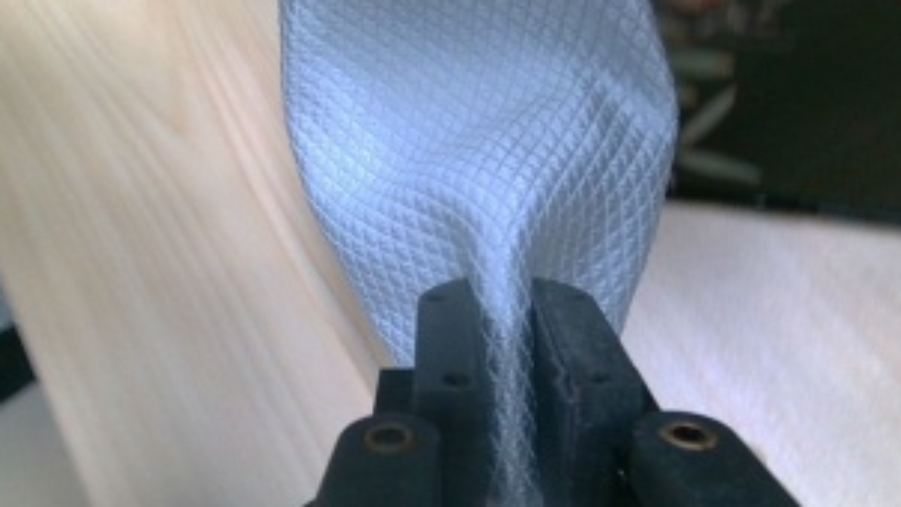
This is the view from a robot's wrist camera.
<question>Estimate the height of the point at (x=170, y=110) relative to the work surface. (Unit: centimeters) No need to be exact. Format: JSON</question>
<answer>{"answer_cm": 0}</answer>
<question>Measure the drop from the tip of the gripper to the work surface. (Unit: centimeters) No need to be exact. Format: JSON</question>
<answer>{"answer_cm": 6}</answer>
